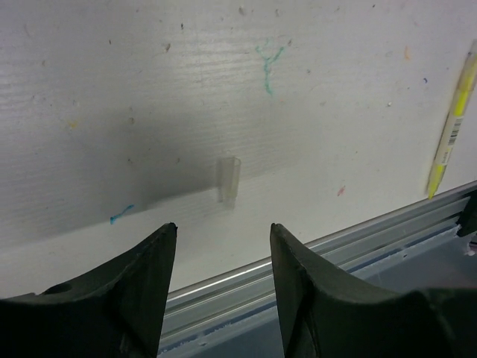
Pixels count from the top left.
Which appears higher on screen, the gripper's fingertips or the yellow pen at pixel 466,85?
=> the yellow pen at pixel 466,85
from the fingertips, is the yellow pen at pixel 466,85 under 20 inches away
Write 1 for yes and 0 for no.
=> 1
